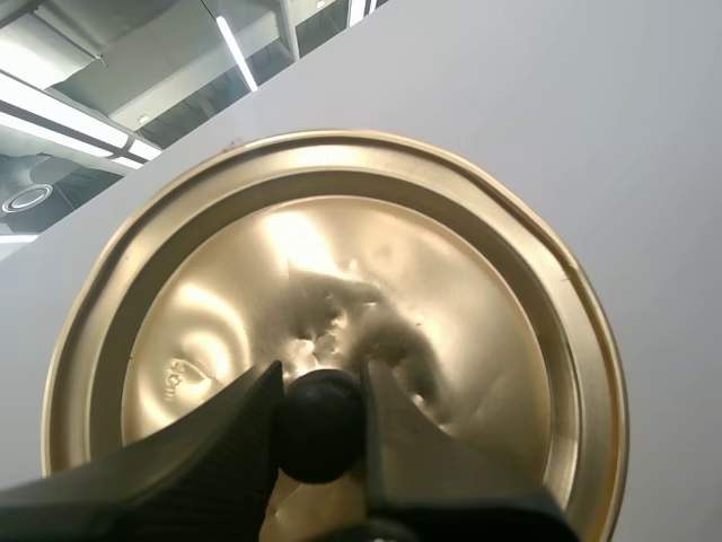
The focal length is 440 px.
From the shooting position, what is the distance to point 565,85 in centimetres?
39.1

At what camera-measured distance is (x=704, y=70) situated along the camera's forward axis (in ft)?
1.265

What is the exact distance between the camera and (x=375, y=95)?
39.8 cm

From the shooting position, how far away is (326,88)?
401 millimetres

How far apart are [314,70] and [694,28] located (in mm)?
347

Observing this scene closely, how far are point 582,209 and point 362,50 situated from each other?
9.58 inches

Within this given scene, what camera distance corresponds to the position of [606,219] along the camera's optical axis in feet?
1.203

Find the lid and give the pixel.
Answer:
[340, 260]

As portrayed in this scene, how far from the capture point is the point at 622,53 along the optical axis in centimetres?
39.4

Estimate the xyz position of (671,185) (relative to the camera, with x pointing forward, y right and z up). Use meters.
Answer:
(0.368, 0.258, 0.067)

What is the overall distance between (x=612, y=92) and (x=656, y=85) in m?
0.039

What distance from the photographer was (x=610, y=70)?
39.1 cm

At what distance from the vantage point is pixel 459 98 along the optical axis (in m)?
0.393

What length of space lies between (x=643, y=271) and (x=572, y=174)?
99mm

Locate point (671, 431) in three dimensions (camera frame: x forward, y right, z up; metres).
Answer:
(0.366, 0.257, -0.141)
